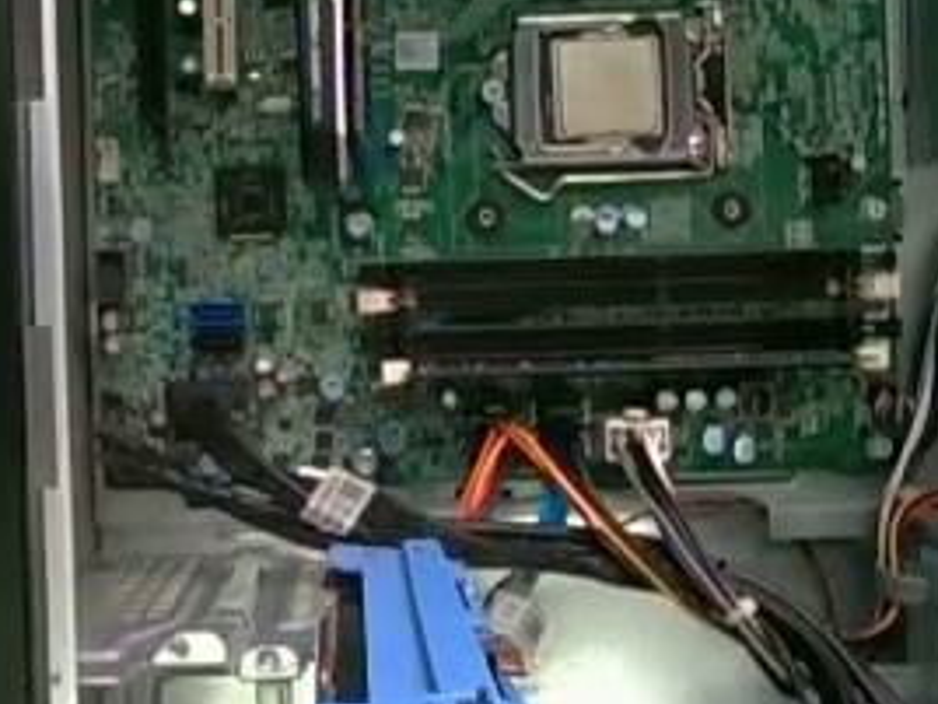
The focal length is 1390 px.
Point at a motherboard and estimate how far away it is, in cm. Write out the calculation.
Position in the image: (495, 103)
Edge pixels: (88, 93), (889, 75)
Size in the image = √((889 − 88)² + (93 − 75)²) = 801 px
Real size ≈ 24.5 cm
Depth = focal length × real size ÷ size in the image = 1390 × 24.5 ÷ 801 = 42.5 cm
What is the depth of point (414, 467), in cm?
42.0
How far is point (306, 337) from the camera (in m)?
0.421
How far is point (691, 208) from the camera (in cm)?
42.3
